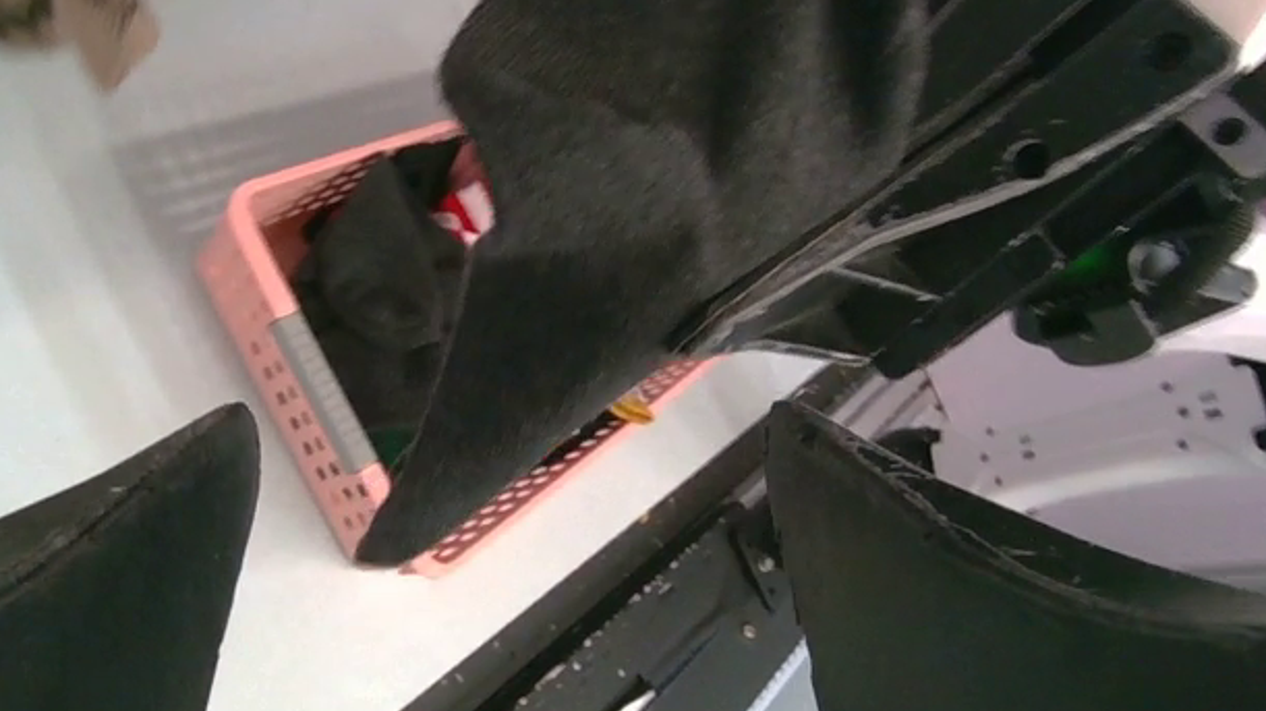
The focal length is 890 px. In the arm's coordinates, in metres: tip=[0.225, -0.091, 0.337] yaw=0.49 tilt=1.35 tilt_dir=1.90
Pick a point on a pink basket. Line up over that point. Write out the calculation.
Pink basket: at (282, 357)
Where the gripper would land: (62, 599)
Gap right in the image ≈ 0.070 m
Gap up in the image ≈ 0.116 m
Image right, in the arm's axes = (cos(yaw), sin(yaw)) = (cos(0.49), sin(0.49)) = (0.882, 0.471)
Image up, in the arm's axes = (-sin(yaw), cos(yaw)) = (-0.471, 0.882)
Move = gap right × image right + gap up × image up = 0.070 × (0.882, 0.471) + 0.116 × (-0.471, 0.882) = (0.007, 0.135) m
Goal = tip + move = (0.225, -0.091) + (0.007, 0.135) = (0.232, 0.044) m
Distance to move = √(0.007² + 0.135²) = 0.135 m
Lined up already (within 0.02 m)? 0.135 ≥ 0.02, so no
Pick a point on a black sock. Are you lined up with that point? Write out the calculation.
Black sock: at (670, 83)
Where the gripper would land: (62, 599)
Gap right in the image ≈ 0.016 m
Gap up in the image ≈ 0.060 m
Image right, in the arm's axes = (cos(yaw), sin(yaw)) = (cos(0.49), sin(0.49)) = (0.882, 0.471)
Image up, in the arm's axes = (-sin(yaw), cos(yaw)) = (-0.471, 0.882)
Move = gap right × image right + gap up × image up = 0.016 × (0.882, 0.471) + 0.060 × (-0.471, 0.882) = (-0.014, 0.060) m
Goal = tip + move = (0.225, -0.091) + (-0.014, 0.060) = (0.211, -0.031) m
Distance to move = √((-0.014)² + 0.060²) = 0.062 m
Lined up (within 0.02 m)? 0.062 ≥ 0.02, so no
